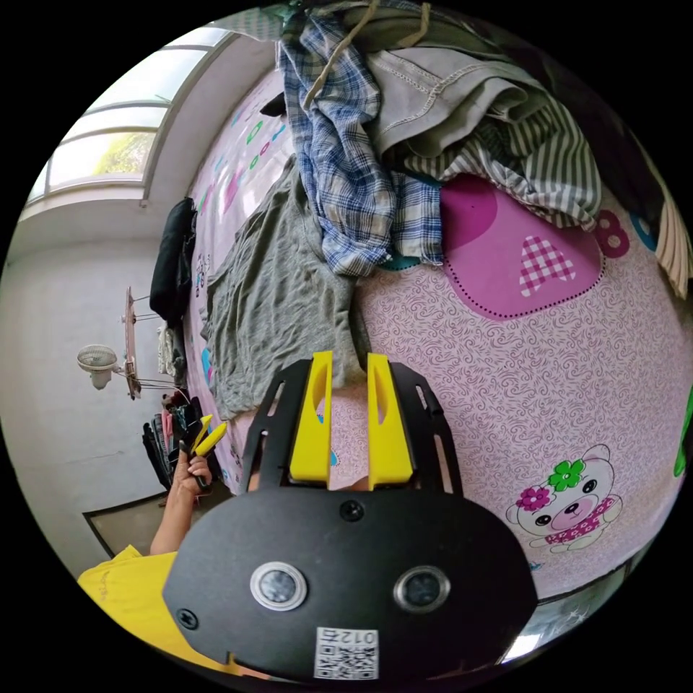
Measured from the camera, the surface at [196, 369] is 28.5 inches away.
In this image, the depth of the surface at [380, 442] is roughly 2.7 inches.
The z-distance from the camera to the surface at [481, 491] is 5.2 inches.
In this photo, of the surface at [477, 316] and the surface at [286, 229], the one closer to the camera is the surface at [477, 316].
